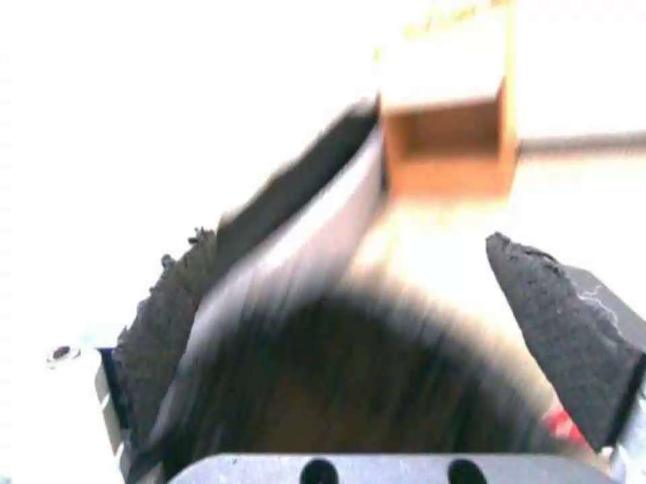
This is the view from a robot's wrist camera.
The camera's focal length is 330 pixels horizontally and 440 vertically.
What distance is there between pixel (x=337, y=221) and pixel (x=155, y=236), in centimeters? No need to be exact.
55 centimeters.
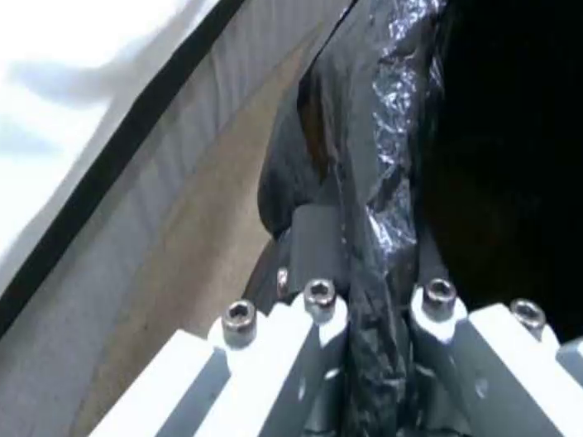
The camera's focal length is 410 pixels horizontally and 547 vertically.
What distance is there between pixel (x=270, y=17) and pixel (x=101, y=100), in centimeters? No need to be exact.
53 centimeters.
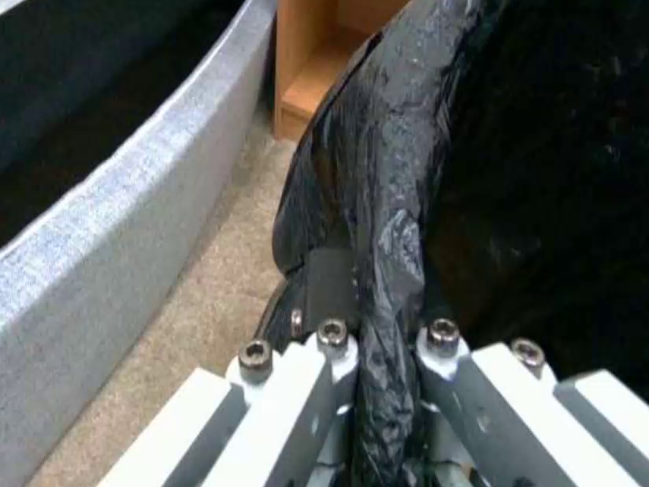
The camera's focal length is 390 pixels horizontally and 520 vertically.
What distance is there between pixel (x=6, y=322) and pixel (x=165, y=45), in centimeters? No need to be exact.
25 centimeters.
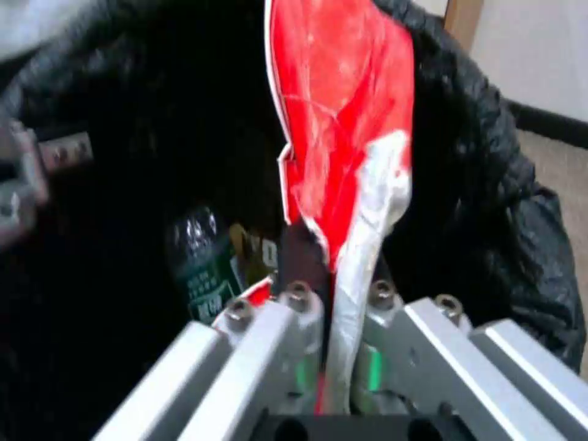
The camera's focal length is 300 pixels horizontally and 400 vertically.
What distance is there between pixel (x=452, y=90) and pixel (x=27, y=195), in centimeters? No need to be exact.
21 centimeters.
